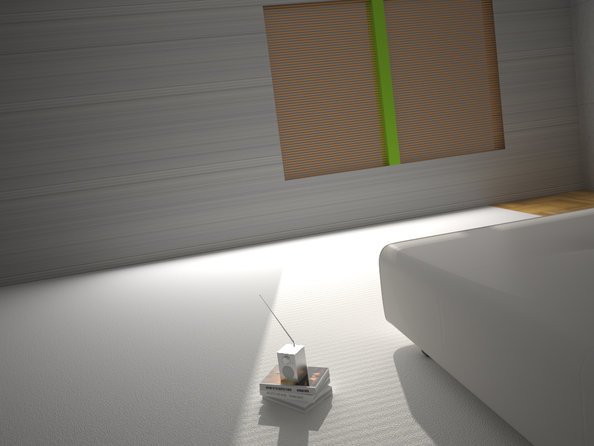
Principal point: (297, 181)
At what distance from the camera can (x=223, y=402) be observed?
2.33 meters

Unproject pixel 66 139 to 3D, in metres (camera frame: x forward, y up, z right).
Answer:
(5.27, 0.44, -2.37)

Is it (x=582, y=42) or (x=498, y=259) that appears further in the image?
(x=582, y=42)

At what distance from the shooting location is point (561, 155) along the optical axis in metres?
6.52

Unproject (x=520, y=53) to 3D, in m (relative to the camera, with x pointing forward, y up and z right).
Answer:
(6.30, 1.57, 2.74)

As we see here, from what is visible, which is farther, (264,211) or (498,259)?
(264,211)

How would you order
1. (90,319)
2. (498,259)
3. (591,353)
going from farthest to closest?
1. (90,319)
2. (498,259)
3. (591,353)

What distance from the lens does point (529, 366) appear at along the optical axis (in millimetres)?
1553

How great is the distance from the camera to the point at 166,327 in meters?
3.42

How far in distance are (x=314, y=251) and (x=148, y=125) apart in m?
2.19

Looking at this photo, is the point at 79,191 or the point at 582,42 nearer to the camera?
the point at 79,191

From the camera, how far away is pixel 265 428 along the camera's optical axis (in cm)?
208

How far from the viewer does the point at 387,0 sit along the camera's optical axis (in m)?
5.98

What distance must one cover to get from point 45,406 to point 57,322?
1425 millimetres

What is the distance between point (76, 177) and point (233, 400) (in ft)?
12.2

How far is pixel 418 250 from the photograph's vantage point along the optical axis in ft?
8.36

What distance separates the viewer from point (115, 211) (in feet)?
17.8

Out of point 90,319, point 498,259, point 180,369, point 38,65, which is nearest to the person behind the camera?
point 498,259

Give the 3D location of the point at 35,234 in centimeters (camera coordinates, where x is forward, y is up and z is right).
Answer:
(527, -54, -269)

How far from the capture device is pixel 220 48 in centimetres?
554

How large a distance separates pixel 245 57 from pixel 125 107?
139cm

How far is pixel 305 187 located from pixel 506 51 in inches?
118

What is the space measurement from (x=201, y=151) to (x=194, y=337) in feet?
9.00
